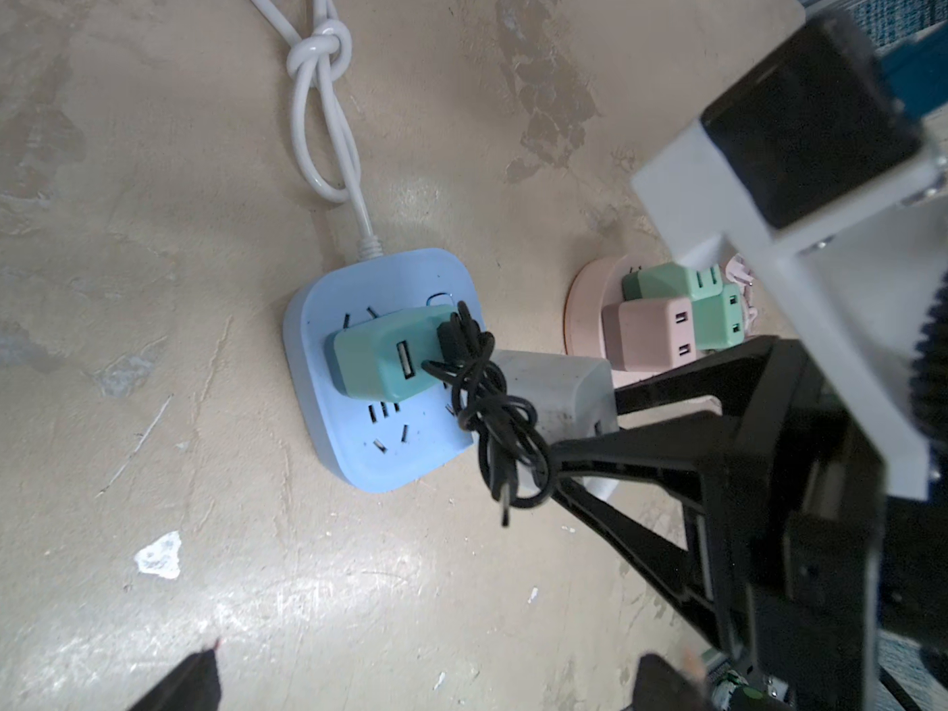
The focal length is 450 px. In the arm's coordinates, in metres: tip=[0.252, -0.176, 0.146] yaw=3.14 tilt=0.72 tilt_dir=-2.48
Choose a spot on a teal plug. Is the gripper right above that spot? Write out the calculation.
Teal plug: pixel (379, 350)
Where the gripper would land: (264, 467)
Offset right in the picture ≈ 0.029 m
Offset up in the picture ≈ 0.050 m
Picture right, in the arm's axes = (cos(yaw), sin(yaw)) = (cos(3.14), sin(3.14)) = (-1.000, 0.002)
Picture up, in the arm's axes = (-sin(yaw), cos(yaw)) = (-0.002, -1.000)
Move = offset right · picture right + offset up · picture up = 0.029 · (-1.000, 0.002) + 0.050 · (-0.002, -1.000) = (-0.029, -0.050) m
New position = tip + move = (0.252, -0.176) + (-0.029, -0.050) = (0.223, -0.226) m
Length of the move = √((-0.029)² + (-0.050)²) = 0.058 m
Lined up (within 0.02 m)? 0.058 ≥ 0.02, so no
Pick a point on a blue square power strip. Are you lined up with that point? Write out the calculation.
Blue square power strip: pixel (383, 443)
Where the gripper would land: (264, 467)
Offset right in the picture ≈ 0.047 m
Offset up in the picture ≈ 0.009 m
Picture right, in the arm's axes = (cos(yaw), sin(yaw)) = (cos(3.14), sin(3.14)) = (-1.000, 0.002)
Picture up, in the arm's axes = (-sin(yaw), cos(yaw)) = (-0.002, -1.000)
Move = offset right · picture right + offset up · picture up = 0.047 · (-1.000, 0.002) + 0.009 · (-0.002, -1.000) = (-0.047, -0.009) m
New position = tip + move = (0.252, -0.176) + (-0.047, -0.009) = (0.205, -0.185) m
Length of the move = √((-0.047)² + (-0.009)²) = 0.048 m
Lined up (within 0.02 m)? 0.048 ≥ 0.02, so no
